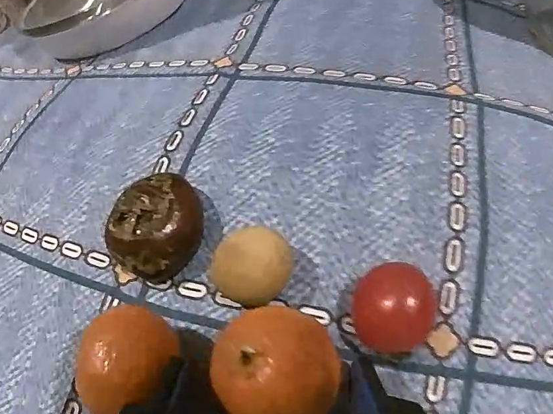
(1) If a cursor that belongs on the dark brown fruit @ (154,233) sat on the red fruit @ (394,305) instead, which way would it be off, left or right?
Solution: right
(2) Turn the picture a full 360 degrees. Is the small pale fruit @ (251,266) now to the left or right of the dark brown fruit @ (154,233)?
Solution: right
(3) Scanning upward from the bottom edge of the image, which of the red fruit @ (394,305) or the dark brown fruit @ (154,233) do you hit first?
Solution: the red fruit
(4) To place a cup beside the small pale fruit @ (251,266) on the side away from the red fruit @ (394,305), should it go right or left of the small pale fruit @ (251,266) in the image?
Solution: left
